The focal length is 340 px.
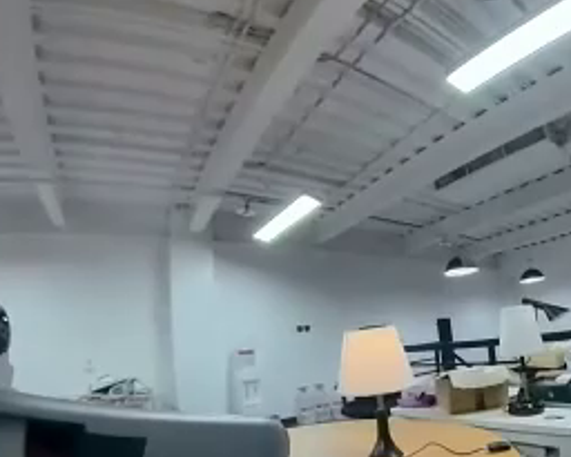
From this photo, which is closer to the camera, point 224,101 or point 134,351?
point 224,101

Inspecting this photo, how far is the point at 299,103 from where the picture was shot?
9.155 feet

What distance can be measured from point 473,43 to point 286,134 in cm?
175.0

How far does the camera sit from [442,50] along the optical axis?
2146 mm

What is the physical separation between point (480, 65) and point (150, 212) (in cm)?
397.4

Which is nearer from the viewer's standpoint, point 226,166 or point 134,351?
point 226,166

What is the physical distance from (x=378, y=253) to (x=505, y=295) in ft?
8.022

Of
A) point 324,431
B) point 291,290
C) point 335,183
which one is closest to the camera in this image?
point 324,431

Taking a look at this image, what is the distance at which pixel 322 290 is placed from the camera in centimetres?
506.9

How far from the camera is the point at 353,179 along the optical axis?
401.6cm

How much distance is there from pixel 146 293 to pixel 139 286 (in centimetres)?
11.3

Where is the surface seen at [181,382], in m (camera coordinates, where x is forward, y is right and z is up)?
(3.734, -1.297, -1.758)

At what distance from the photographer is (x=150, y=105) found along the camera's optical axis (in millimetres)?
2725

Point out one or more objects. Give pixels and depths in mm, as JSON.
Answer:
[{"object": "lamp", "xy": [375, 362], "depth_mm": 752}]

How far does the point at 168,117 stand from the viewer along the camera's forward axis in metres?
2.881

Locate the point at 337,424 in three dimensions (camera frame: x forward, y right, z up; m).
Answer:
(1.181, 0.187, -0.782)

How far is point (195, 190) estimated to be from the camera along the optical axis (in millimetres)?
3854

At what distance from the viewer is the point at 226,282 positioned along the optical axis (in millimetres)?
4491
